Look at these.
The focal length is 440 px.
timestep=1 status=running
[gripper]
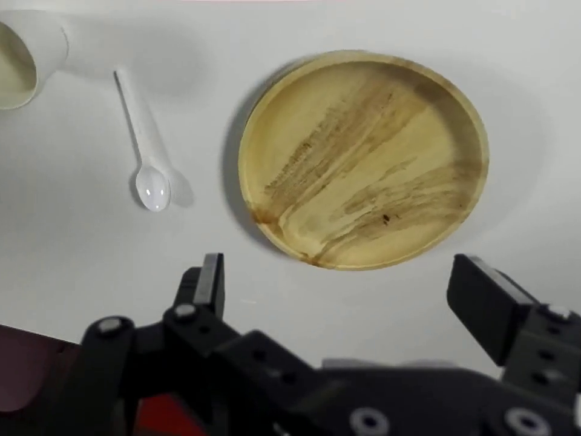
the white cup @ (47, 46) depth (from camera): 37.3 cm
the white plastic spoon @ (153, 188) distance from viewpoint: 51.8 cm
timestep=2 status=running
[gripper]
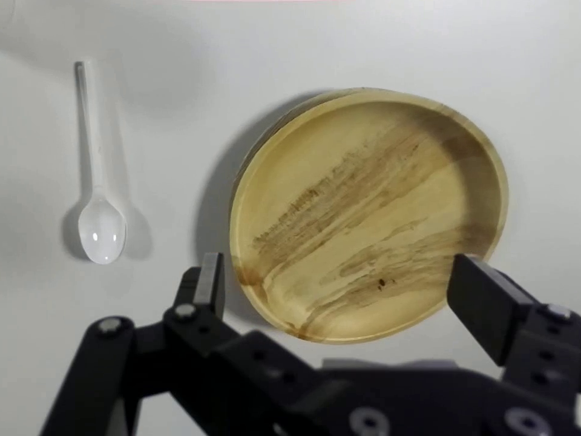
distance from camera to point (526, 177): 48.8 cm
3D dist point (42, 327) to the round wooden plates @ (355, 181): 32.0 cm
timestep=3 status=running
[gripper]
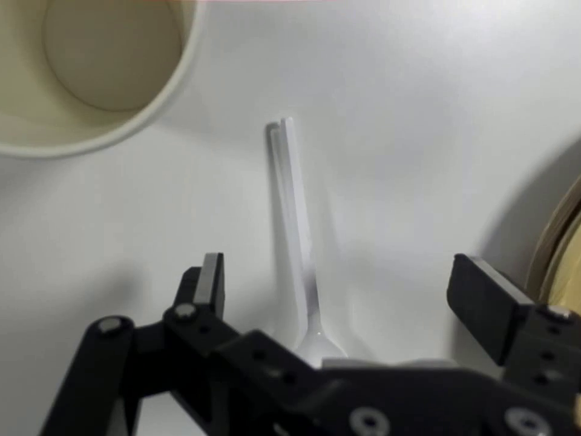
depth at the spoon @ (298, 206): 22.6 cm
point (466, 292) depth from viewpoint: 15.8 cm
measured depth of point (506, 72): 22.9 cm
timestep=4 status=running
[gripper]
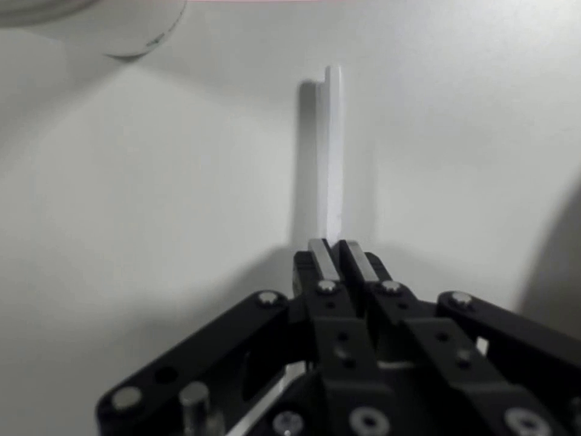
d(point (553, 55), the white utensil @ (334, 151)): 10.1 cm
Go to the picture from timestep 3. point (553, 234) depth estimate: 23.2 cm
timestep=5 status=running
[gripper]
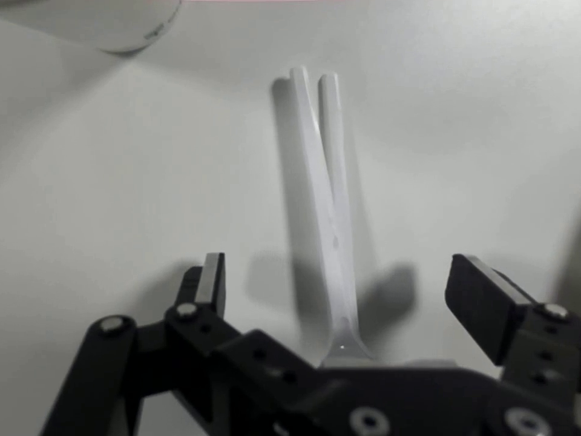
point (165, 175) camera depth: 17.5 cm
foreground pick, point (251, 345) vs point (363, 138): point (251, 345)
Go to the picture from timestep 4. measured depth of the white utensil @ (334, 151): 18.7 cm
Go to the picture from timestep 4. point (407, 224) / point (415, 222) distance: 0.4 cm
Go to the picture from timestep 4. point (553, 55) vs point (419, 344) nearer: point (419, 344)
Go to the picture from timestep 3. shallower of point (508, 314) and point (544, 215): point (508, 314)
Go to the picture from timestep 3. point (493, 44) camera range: 22.5 cm
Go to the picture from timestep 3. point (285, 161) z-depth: 22.0 cm
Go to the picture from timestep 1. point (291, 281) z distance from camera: 61.3 cm
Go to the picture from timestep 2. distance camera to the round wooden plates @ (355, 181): 39.7 cm
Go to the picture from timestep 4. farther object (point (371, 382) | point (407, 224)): point (407, 224)
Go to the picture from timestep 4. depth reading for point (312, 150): 19.1 cm
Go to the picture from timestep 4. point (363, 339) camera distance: 10.1 cm
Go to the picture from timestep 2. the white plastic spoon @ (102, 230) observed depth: 37.6 cm
